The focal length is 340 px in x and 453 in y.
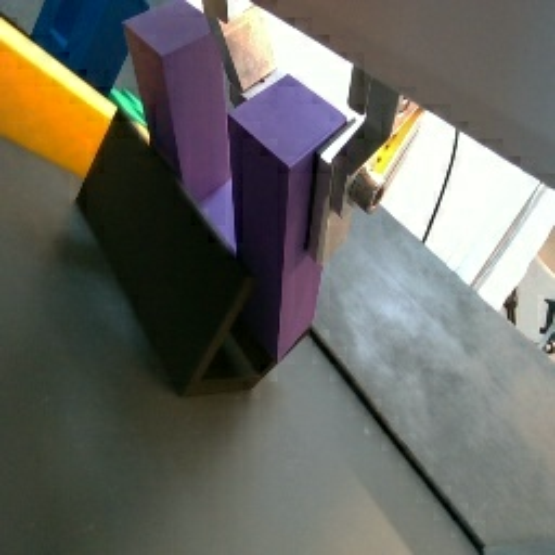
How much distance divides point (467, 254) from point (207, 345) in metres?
0.456

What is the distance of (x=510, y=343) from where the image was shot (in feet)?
1.234

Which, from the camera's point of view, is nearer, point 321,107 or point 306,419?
point 321,107

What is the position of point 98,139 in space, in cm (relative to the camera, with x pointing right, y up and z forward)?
(-11.3, 6.9, 22.2)

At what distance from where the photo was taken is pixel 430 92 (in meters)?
0.066

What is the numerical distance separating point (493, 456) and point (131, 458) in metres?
0.331

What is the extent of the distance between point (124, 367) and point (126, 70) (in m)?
0.447

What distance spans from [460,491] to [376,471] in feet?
0.367

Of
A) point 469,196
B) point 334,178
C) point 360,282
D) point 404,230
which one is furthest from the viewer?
point 469,196

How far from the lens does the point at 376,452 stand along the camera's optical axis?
26.4 cm

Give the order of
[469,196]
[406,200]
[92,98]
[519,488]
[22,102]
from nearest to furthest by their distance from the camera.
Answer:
1. [22,102]
2. [92,98]
3. [519,488]
4. [469,196]
5. [406,200]

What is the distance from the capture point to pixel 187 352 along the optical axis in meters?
0.142

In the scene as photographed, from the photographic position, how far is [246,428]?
0.526 ft

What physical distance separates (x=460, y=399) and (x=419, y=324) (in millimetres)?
72

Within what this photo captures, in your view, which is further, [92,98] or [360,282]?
[360,282]

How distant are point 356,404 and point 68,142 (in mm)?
278

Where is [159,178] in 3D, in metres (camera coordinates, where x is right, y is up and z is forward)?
(-0.054, 0.037, 0.164)

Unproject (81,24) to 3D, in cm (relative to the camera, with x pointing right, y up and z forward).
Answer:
(-15.3, 15.5, 27.2)

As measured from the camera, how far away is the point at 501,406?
1.100 ft

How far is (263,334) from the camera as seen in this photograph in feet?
0.514

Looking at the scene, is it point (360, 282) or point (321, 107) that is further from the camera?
point (360, 282)

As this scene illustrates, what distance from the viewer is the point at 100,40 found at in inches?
10.55

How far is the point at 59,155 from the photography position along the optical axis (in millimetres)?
210
